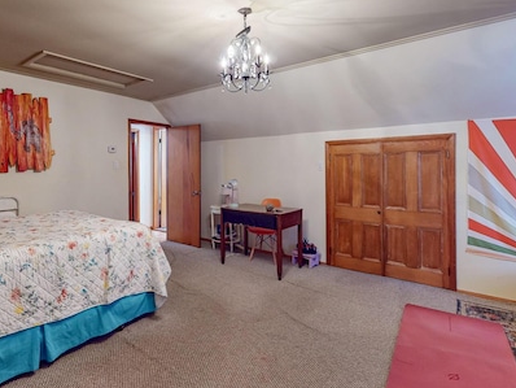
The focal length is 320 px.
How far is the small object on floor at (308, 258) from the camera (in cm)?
443.2
